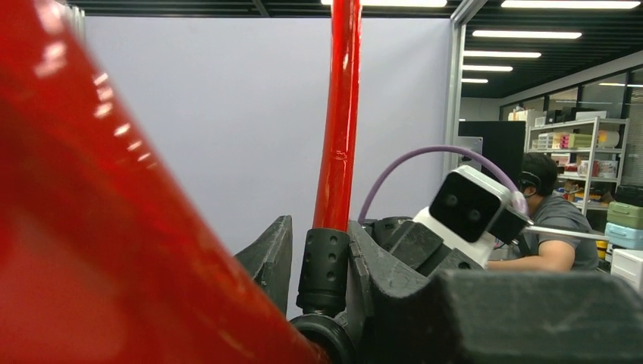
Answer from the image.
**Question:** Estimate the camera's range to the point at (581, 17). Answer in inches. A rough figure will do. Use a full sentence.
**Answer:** The range from the camera to the point at (581, 17) is 133 inches.

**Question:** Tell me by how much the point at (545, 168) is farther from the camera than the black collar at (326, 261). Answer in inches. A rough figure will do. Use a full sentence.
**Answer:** Along the depth axis, the point at (545, 168) lies beyond the black collar at (326, 261) by 50 inches.

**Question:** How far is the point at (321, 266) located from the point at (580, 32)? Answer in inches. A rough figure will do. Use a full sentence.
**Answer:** The vector from the point at (321, 266) to the point at (580, 32) has a length of 190 inches.

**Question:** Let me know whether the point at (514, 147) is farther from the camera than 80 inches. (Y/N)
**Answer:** N

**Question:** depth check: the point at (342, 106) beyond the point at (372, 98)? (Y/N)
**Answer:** N

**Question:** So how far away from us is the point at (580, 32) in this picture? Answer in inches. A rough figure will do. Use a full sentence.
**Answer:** Measured from the camera, the point at (580, 32) is 142 inches away.

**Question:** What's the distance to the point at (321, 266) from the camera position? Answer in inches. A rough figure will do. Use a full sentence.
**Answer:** In camera coordinates, the point at (321, 266) has a depth of 5 inches.

